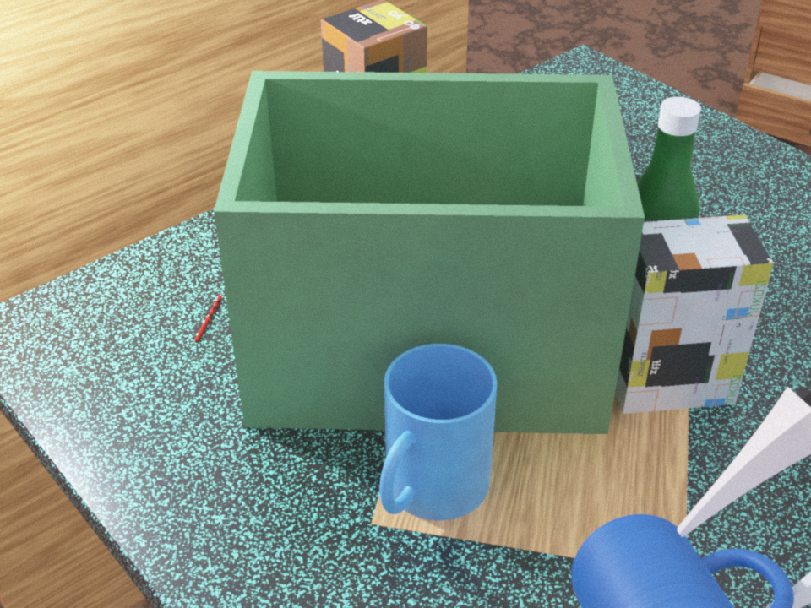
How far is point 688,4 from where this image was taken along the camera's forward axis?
3.42m

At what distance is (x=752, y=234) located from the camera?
865 mm

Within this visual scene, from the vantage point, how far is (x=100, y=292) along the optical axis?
105.4 cm

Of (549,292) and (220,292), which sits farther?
(220,292)

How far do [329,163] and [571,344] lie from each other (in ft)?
0.91

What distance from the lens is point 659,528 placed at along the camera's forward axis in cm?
62.9

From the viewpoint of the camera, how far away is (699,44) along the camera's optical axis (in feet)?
10.59

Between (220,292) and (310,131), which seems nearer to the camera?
(310,131)

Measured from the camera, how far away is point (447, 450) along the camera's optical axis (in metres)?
0.80

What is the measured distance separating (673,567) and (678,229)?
351 millimetres

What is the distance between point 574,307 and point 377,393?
0.579 feet

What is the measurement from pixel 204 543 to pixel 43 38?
0.63 m

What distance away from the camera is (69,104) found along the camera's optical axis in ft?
4.10

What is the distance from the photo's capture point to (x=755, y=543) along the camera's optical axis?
2.722ft

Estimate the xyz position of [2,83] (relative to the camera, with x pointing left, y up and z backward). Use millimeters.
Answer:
(430, 235, -1183)

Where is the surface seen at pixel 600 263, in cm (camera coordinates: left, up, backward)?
(-14.0, 2.9, -79.8)
